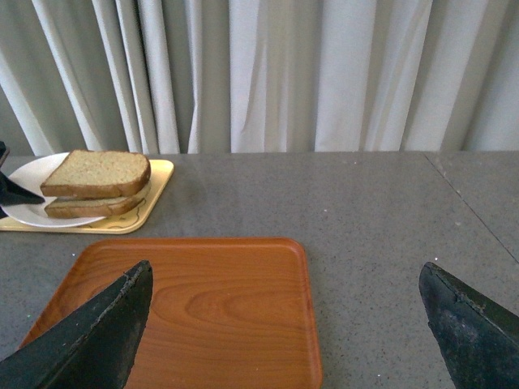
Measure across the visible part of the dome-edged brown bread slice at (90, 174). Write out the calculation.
Actual size ≈ 15.6 cm
Endpoints: (52, 173), (149, 176)
Size in the image = √((149 − 52)² + (176 − 173)²) = 97 px
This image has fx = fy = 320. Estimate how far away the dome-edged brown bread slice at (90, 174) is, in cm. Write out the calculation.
Depth = focal length × actual size / size in the image = 320 × 15.6 / 97 = 51.5 cm
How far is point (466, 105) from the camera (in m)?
0.657
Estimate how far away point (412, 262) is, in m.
0.428
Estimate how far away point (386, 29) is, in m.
0.552
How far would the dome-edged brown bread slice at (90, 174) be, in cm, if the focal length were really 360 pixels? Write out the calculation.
Depth = focal length × actual size / size in the image = 360 × 15.6 / 97 = 57.9 cm
